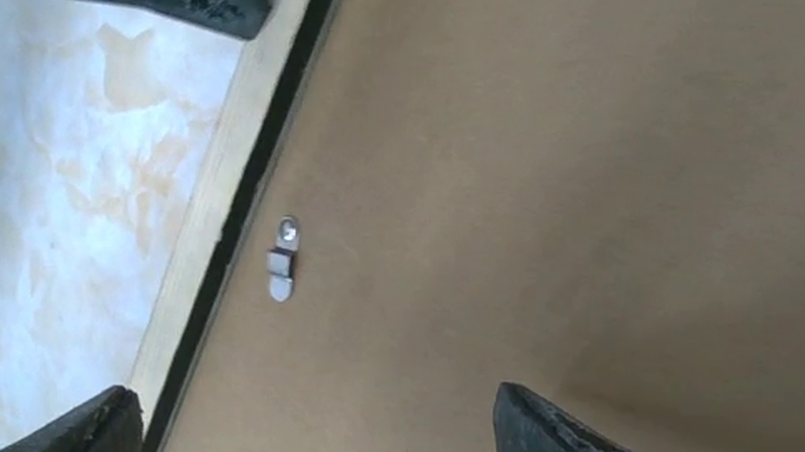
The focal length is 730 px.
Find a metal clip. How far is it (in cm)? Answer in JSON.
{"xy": [289, 231], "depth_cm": 19.7}
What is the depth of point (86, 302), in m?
0.279
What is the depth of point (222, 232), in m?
0.200
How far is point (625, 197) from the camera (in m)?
0.145
